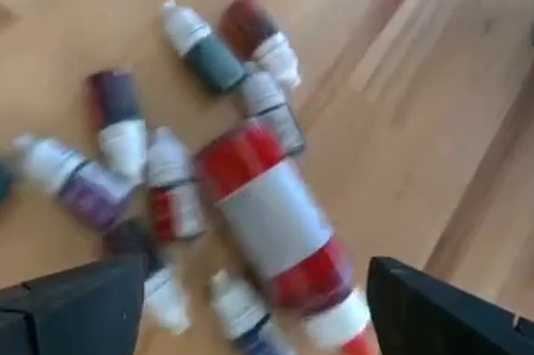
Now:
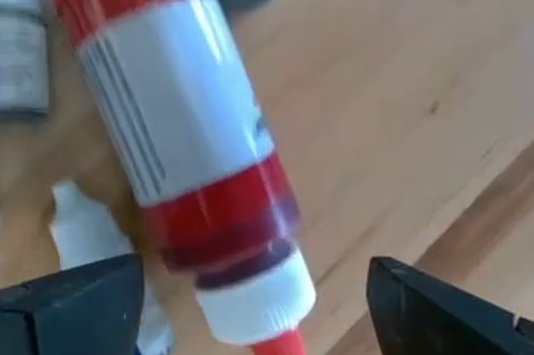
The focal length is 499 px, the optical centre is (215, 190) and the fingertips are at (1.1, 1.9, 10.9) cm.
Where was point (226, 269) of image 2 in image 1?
[316, 306]
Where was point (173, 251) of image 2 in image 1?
[285, 300]
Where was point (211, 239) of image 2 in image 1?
[306, 290]
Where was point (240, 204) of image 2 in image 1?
[318, 269]
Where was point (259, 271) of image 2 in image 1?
[335, 304]
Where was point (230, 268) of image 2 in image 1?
[318, 305]
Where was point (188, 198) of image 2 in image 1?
[291, 270]
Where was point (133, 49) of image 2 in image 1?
[253, 198]
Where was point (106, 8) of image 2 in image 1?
[237, 179]
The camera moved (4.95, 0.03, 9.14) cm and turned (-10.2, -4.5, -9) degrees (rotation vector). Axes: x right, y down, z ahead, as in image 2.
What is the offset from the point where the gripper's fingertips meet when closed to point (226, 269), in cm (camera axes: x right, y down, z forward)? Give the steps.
Match in image 1: (316, 306)
Lens distortion: small
Without the rotation = (316, 306) rotated by (10.2, 4.5, 9) degrees = (342, 234)
Parallax in x = 342 - 226 = 116 px
Pixels from centre = 342 - 215 = 127 px
Depth = (focal length × move right - pixels from centre × move ahead) / parallax = (499 × 4.95 - 127 × 9.14) / 116 = (2470.05 - 1160.78) / 116 = 1309.27 / 116 = 11.3 cm
Right of the camera = (x - centre x) × depth / focal length = (226 - 215) × 11.3 / 499 = 0.2 cm
Down from the camera = (y - centre y) × depth / focal length = (269 - 190) × 11.3 / 499 = 1.8 cm
From the fingertips = (right, down, depth) - fingertips = (0.2, 1.8, 11.3) - (1.1, 1.9, 10.9) = (-0.9, -0.1, 0.4) cm
Between the fingers? yes
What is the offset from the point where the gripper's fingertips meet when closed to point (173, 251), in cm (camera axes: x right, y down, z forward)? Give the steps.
Match in image 1: (285, 300)
Lens distortion: small
Without the rotation = (285, 300) rotated by (10.2, 4.5, 9) degrees = (312, 223)
Parallax in x = 312 - 173 = 139 px
Pixels from centre = 312 - 215 = 97 px
Depth = (focal length × move right - pixels from centre × move ahead) / parallax = (499 × 4.95 - 97 × 9.14) / 139 = (2470.05 - 886.58) / 139 = 1583.47 / 139 = 11.4 cm
Right of the camera = (x - centre x) × depth / focal length = (173 - 215) × 11.4 / 499 = -1.0 cm
Down from the camera = (y - centre y) × depth / focal length = (251 - 190) × 11.4 / 499 = 1.4 cm
From the fingertips = (right, down, depth) - fingertips = (-1.0, 1.4, 11.4) - (1.1, 1.9, 10.9) = (-2.1, -0.5, 0.5) cm
Between the fingers? maybe
